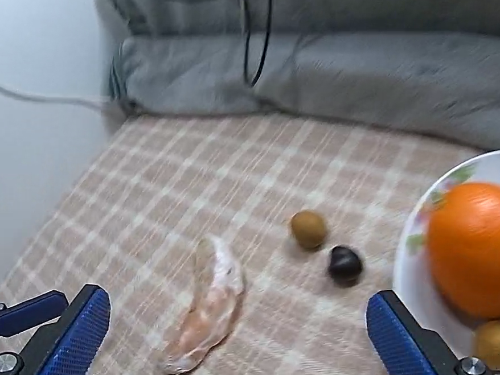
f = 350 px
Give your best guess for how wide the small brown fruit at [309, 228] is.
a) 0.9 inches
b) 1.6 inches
a

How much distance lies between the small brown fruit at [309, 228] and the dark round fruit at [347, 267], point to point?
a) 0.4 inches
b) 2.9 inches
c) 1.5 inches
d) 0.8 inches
c

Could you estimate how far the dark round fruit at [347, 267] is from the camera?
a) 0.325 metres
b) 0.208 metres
b

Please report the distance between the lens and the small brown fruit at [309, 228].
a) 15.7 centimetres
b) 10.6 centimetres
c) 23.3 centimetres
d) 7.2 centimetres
c

